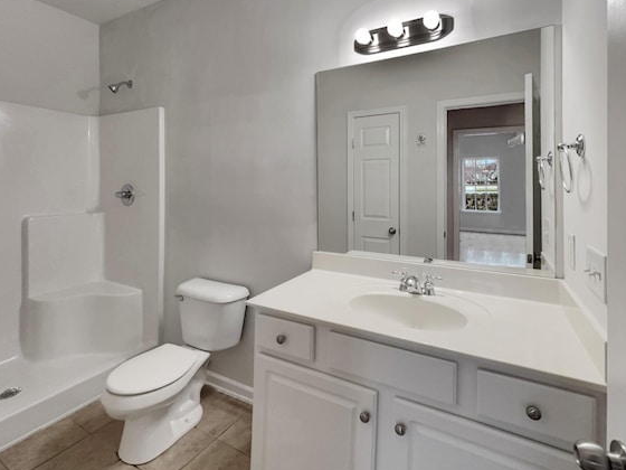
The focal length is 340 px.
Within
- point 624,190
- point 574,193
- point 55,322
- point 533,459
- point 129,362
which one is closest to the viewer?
point 624,190

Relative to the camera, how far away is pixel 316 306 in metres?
1.22

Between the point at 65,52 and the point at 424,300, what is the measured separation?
112 inches

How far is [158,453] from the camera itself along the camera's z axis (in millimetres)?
1600

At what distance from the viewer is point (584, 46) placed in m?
0.93

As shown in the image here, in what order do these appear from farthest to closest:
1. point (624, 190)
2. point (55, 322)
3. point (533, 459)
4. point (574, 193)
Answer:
point (55, 322) → point (574, 193) → point (533, 459) → point (624, 190)

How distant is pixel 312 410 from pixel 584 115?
1.19 metres

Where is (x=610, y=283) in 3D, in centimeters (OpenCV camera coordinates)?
(46, 8, 52)

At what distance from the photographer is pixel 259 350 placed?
1256mm

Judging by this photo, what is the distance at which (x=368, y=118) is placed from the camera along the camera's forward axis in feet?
5.18

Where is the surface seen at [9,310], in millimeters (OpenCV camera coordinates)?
(-1887, 472, 2120)

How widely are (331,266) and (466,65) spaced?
1.03m

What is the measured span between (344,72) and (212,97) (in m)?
0.85

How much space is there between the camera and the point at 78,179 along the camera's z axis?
8.13 feet

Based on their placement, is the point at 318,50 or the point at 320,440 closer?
the point at 320,440

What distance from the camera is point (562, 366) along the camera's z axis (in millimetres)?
784

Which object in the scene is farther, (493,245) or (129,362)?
(129,362)

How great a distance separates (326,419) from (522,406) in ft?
1.88

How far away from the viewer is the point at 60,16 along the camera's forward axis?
2.35 metres

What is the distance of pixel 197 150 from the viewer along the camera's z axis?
2.10 metres

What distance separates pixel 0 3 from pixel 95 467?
8.75 feet

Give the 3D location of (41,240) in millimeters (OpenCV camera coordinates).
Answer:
(-1779, 35, 2247)

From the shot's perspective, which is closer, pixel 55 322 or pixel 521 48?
pixel 521 48
